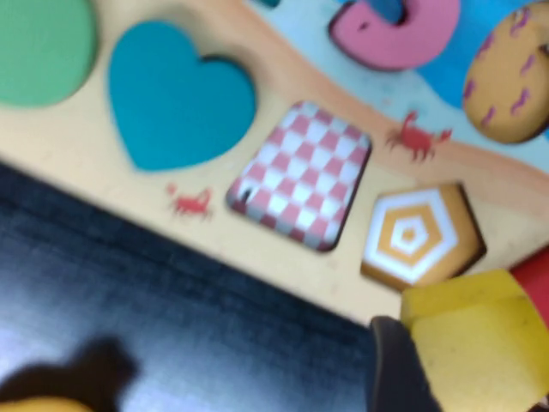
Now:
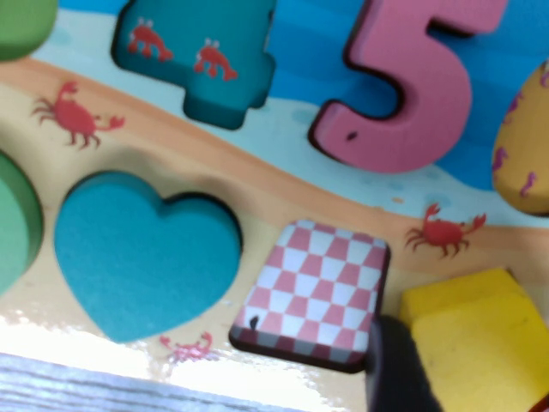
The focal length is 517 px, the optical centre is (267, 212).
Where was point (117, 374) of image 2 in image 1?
[123, 210]
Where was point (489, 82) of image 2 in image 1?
[472, 18]
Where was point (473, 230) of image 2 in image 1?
[440, 142]
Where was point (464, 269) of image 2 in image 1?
[428, 175]
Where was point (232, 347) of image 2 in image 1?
[226, 206]
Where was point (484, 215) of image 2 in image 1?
[450, 130]
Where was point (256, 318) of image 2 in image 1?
[248, 191]
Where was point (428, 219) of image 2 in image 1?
[407, 124]
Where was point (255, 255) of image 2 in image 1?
[263, 124]
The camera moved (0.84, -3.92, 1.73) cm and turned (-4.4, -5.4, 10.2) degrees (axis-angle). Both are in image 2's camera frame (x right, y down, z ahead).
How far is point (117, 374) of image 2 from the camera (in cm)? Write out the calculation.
Same point in image 1: (123, 210)
Lens distortion: small
With the camera's turn undone = (123, 210) rotated by (4.4, 5.4, -10.2) degrees = (172, 192)
Disparity in y = 192 - 374 = -182 px
Pixels from centre = 192 - 212 = -20 px
Depth = (focal length * move down - pixels from centre * move ahead) / disparity = (517 * (-3.92) - (-20) * 1.73) / (-182) = (-2026.64 - (-34.6)) / (-182) = -1992.04 / (-182) = 10.9 cm
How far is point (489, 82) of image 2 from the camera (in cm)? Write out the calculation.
Same point in image 1: (472, 18)
Lens distortion: small
With the camera's turn undone = (472, 18) rotated by (4.4, 5.4, -10.2) degrees = (494, -79)
Disparity in y = -79 - 82 = -161 px
Pixels from centre = -79 - 212 = -291 px
Depth = (focal length * move down - pixels from centre * move ahead) / disparity = (517 * (-3.92) - (-291) * 1.73) / (-161) = (-2026.64 - (-503.43)) / (-161) = -1523.21 / (-161) = 9.5 cm
